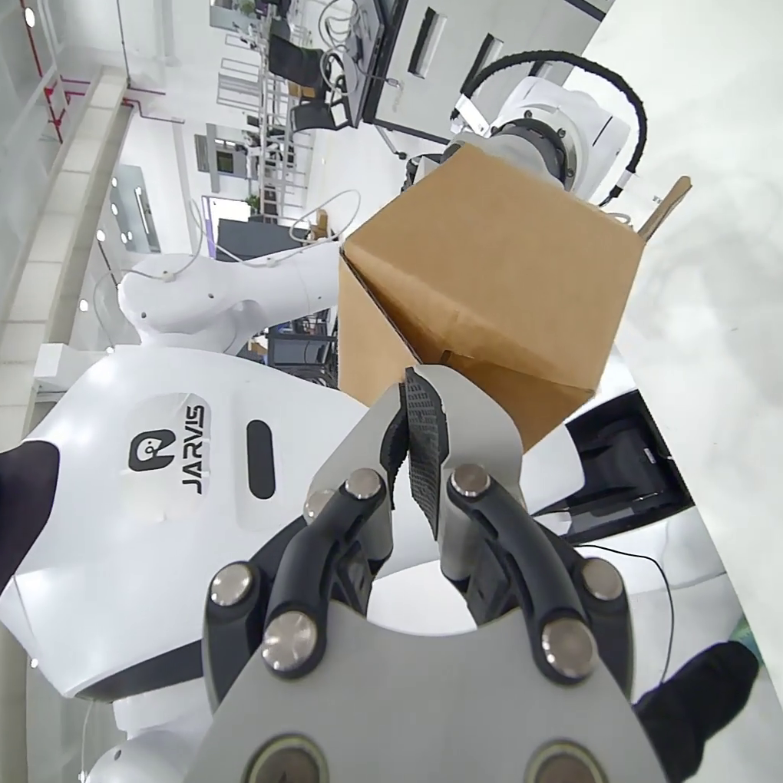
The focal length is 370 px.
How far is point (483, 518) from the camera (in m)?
0.078
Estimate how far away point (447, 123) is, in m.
0.860
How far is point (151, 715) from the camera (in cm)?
25.0
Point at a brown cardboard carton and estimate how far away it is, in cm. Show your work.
Position in the image: (485, 271)
Edges: (346, 240), (620, 317)
Apparent size = √((620 - 346)² + (317 - 240)²) = 285 px
Actual size ≈ 9.1 cm
Depth = focal length · actual size / apparent size = 370 · 9.1 / 285 = 11.8 cm
